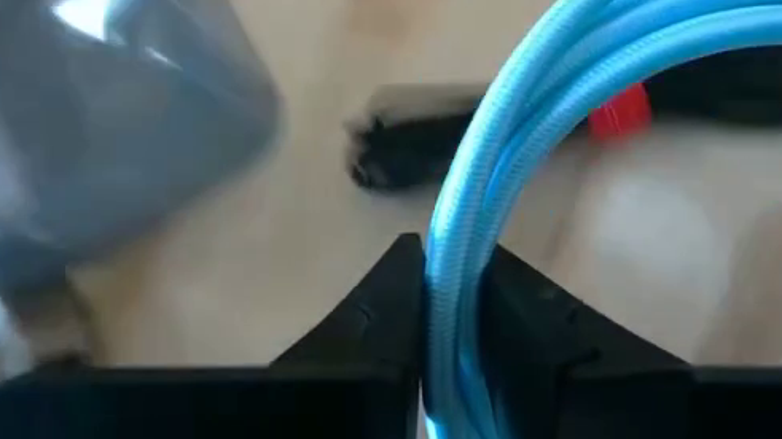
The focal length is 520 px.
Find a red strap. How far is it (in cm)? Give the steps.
Pixel: (621, 118)
Edges: (590, 131), (648, 102)
Size in the image = √((648 − 590)² + (131 − 102)²) = 65 px
Actual size ≈ 2.0 cm
Depth = focal length × actual size / size in the image = 520 × 2.0 / 65 = 16.0 cm
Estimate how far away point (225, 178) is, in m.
0.219
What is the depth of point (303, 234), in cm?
20.8
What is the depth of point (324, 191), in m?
0.209
